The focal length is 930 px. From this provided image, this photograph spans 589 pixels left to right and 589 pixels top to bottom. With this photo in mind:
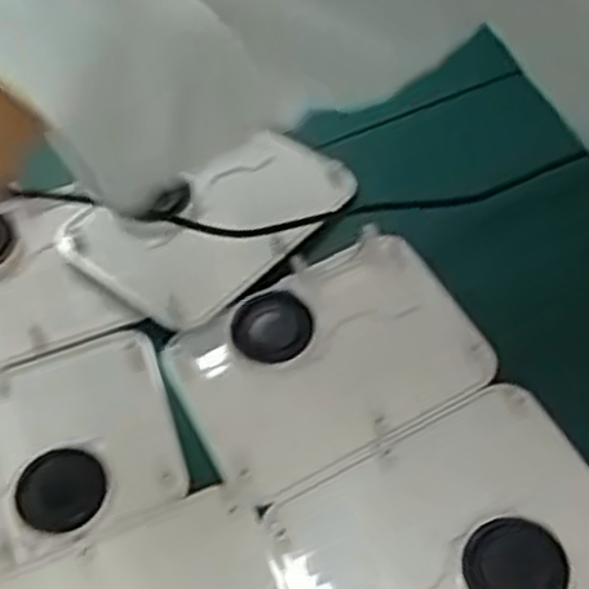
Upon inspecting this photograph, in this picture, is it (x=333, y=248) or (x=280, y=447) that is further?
(x=333, y=248)

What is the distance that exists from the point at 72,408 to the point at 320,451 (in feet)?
0.374

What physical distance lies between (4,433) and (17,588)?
7.4cm

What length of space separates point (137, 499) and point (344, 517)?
85 mm

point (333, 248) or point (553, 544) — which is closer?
point (553, 544)

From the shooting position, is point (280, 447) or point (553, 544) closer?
point (553, 544)

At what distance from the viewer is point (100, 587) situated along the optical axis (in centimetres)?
35.9

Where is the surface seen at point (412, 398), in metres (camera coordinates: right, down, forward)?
(0.050, 0.044, 0.394)

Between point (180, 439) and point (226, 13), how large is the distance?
19.3 cm

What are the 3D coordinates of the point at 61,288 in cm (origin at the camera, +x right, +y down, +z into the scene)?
(-11.2, -0.3, 45.3)

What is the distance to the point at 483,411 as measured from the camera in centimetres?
38.4

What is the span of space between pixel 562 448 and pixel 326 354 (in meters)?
0.109

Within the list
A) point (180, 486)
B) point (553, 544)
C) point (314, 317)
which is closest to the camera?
point (553, 544)

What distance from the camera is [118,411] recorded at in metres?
0.409

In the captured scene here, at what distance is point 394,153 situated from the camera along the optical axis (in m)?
0.474

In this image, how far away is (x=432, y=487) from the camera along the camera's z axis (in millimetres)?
368

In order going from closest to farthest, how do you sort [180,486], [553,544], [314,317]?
[553,544], [180,486], [314,317]

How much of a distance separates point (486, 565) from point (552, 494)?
40mm

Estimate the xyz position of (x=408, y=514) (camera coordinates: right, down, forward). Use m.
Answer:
(0.045, 0.087, 0.364)

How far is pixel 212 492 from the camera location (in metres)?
0.377

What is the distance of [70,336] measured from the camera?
43.6 cm

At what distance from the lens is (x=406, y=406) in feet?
1.288

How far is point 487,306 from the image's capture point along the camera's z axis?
420mm
